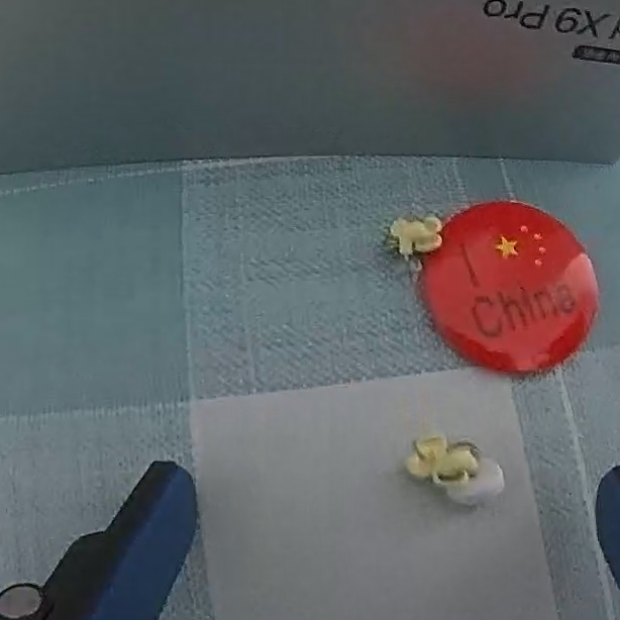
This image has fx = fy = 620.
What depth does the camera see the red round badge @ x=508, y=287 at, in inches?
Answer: approx. 5.5 in
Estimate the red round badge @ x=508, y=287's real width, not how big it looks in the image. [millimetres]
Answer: approx. 39 mm
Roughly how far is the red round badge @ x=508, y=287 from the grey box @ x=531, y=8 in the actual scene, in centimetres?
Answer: approx. 6.2 cm
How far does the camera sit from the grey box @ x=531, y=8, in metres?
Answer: approx. 0.110 m
